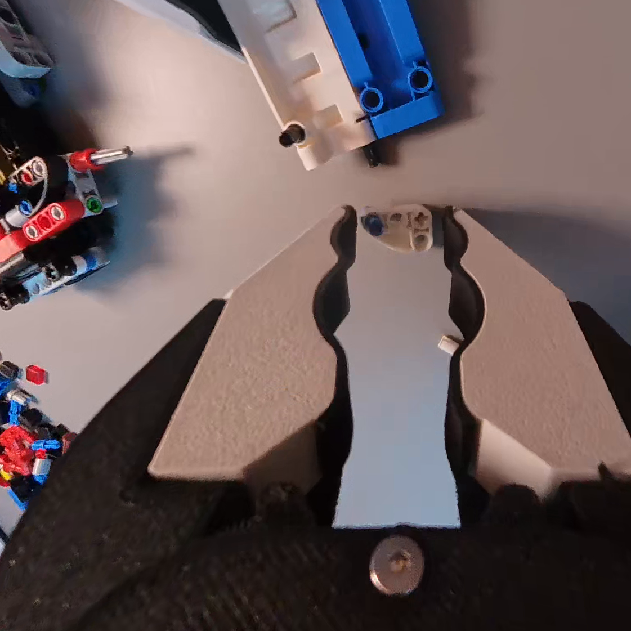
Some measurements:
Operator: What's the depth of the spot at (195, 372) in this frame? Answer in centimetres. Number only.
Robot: 8.5
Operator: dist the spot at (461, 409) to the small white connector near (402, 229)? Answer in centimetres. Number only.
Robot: 8.4
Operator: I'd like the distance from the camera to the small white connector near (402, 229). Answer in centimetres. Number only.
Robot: 14.4
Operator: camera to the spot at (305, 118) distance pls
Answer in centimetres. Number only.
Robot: 13.9
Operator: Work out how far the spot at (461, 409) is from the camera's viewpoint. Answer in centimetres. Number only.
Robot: 7.2
